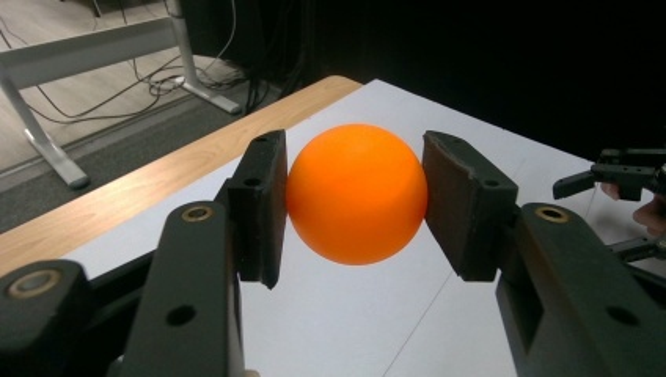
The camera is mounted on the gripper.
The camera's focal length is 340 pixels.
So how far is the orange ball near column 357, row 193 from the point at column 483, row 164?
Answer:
3.4cm
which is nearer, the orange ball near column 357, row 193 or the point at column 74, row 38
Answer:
the orange ball near column 357, row 193
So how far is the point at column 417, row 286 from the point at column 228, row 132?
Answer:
37.8cm
